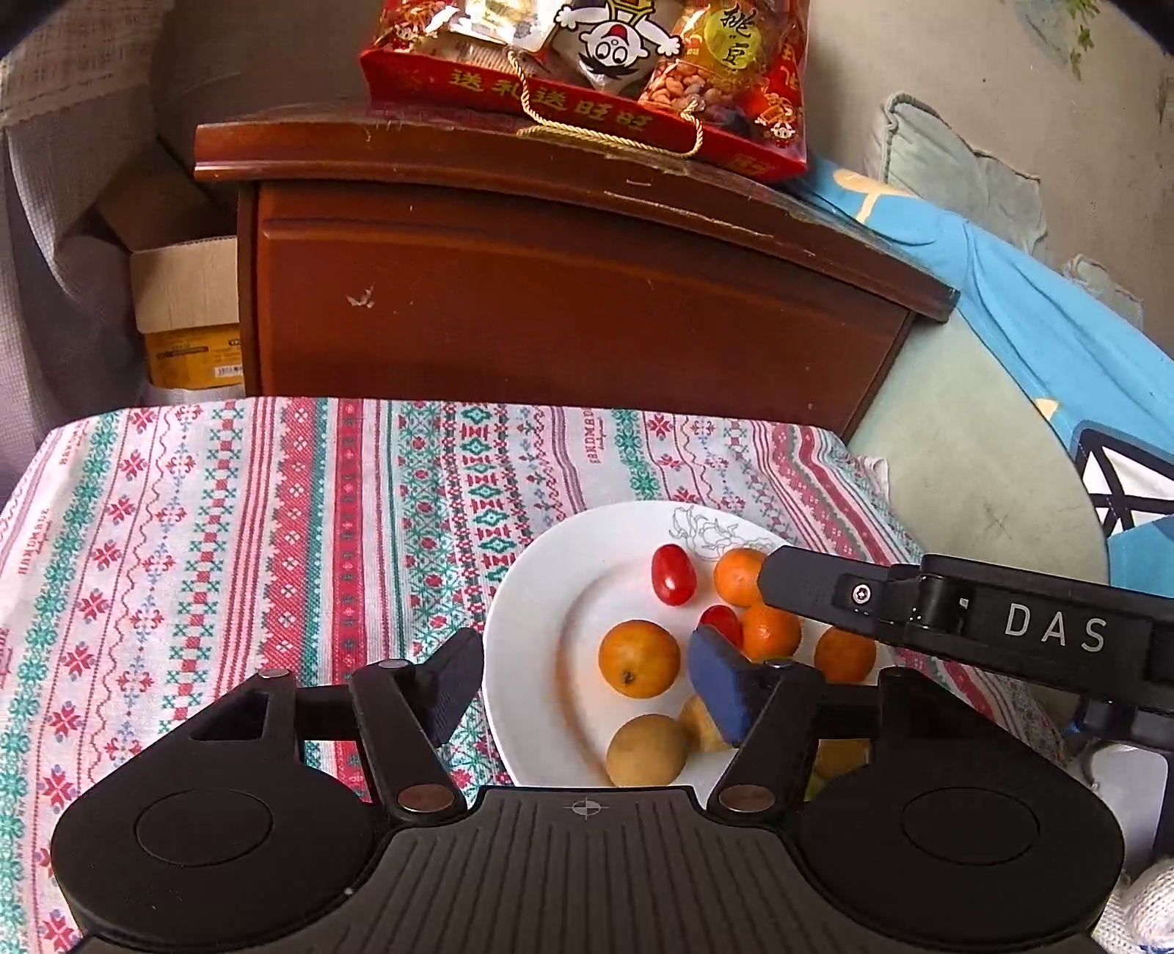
Estimate how far the patterned cloth at x=177, y=551 lies from the cardboard box at x=185, y=286 in the physical scene. I need it in cm. Round it. Leave out the unit.
Answer:
26
What does the tomato at x=674, y=577 measure across (cm)? Round it. Leave out the unit.
Answer:
2
